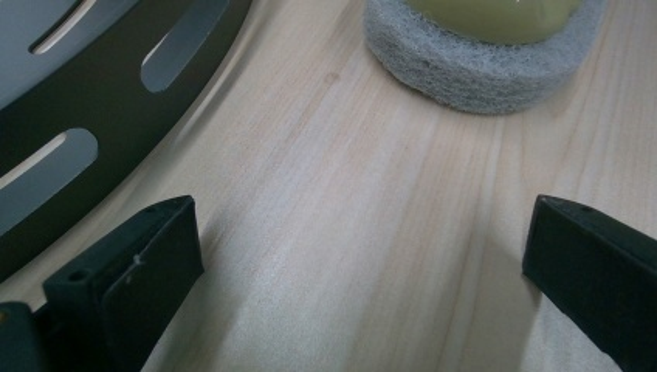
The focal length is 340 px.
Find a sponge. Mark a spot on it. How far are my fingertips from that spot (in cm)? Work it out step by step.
Where the fingertips would meet: pixel (357, 208), depth ≈ 11.4 cm
Sponge: pixel (484, 78), depth ≈ 10.8 cm
Forward = object depth - fingertip depth = 10.8 - 11.4 = -0.6 cm
Right of the fingertips ≈ 4.1 cm
Down from the fingertips ≈ -4.2 cm
Distance = √(forward² + right² + down²) = √((-0.6)² + 4.1² + (-4.2)²) = 5.9 cm
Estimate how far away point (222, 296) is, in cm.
9.3
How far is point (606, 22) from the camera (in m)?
0.146
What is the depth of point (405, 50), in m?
0.114
